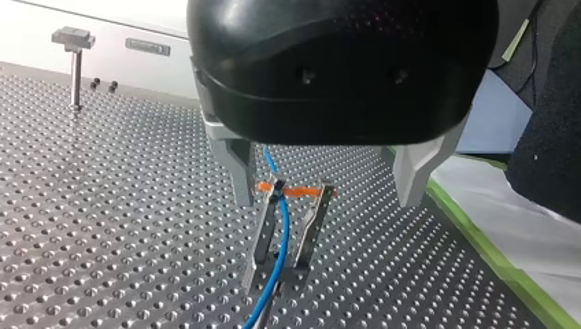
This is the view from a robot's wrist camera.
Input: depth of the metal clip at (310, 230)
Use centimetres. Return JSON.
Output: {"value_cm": 20.0}
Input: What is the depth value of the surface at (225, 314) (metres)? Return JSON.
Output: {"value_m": 0.331}
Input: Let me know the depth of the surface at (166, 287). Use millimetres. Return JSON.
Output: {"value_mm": 340}
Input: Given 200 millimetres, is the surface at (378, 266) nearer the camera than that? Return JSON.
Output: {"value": false}
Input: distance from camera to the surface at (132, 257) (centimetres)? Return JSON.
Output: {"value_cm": 36.2}
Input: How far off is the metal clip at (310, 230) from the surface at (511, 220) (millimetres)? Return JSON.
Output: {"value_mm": 589}
